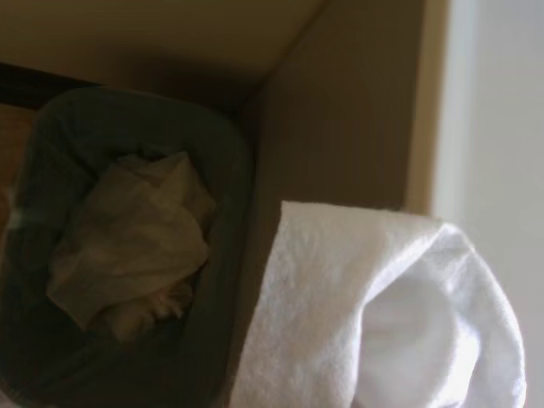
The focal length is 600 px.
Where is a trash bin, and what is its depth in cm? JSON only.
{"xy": [225, 143], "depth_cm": 73.9}
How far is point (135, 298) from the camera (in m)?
0.847
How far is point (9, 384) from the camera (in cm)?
65.4
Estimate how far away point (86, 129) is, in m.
0.738
